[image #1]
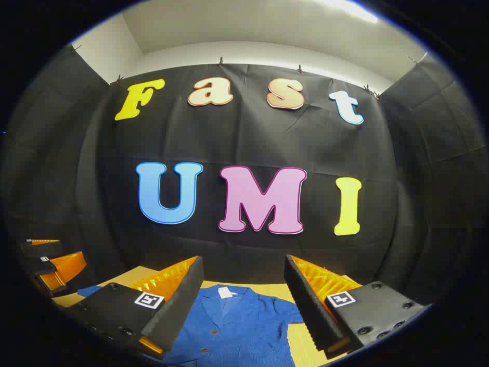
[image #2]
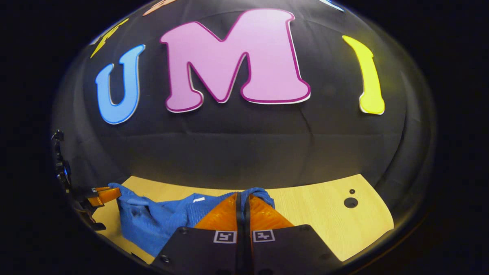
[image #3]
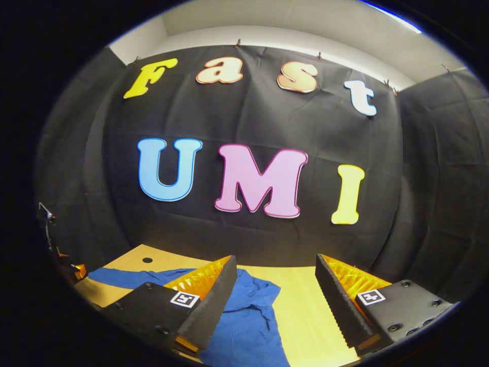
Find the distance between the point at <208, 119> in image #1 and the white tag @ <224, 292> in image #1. Approximately 88.7 centimetres
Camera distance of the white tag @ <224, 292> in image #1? Approximately 55.8 centimetres
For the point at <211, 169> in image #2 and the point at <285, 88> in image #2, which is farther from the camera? The point at <211, 169> in image #2
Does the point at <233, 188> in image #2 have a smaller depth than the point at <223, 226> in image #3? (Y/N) Y
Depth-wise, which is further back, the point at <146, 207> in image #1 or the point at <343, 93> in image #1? The point at <343, 93> in image #1
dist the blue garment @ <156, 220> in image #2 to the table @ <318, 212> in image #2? Approximately 46.6 centimetres
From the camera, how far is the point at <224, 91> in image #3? Approximately 63.6 centimetres
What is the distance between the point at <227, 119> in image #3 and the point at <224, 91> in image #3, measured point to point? Approximately 17.4 centimetres
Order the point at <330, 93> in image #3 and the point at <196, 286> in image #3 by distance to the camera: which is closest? The point at <196, 286> in image #3
